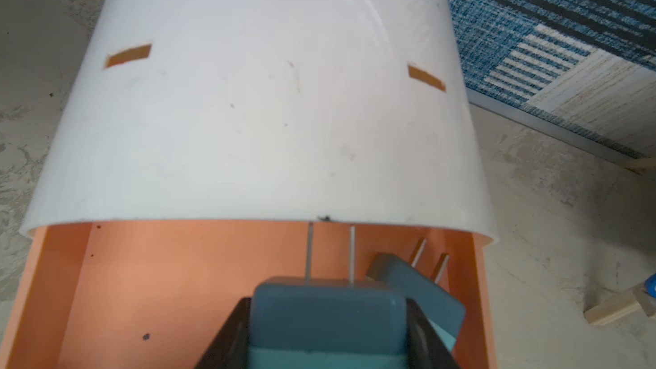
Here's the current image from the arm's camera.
1. If someone dragged the pulled-out peach-orange drawer @ (162,289) to the blue plug @ (323,345), would that drag bring the object closer to the camera or farther from it?
closer
2. right or left: where does the blue plug @ (323,345) have to go to get to the pulled-out peach-orange drawer @ (162,289)?
left
